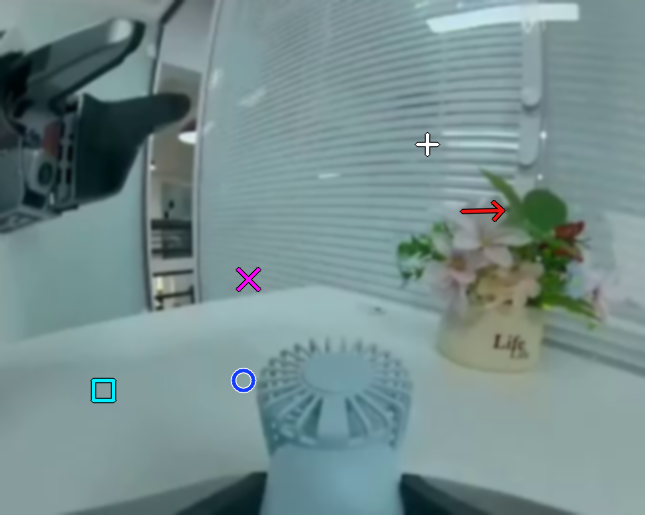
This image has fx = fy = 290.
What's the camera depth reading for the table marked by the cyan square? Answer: 195 mm
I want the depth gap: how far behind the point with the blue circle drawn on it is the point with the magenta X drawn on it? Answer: 673 mm
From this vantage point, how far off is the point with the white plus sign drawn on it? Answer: 543 mm
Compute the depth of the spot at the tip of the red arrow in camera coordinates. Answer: 248 mm
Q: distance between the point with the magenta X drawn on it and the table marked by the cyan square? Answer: 712 mm
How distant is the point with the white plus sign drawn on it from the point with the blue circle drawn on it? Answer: 521 mm
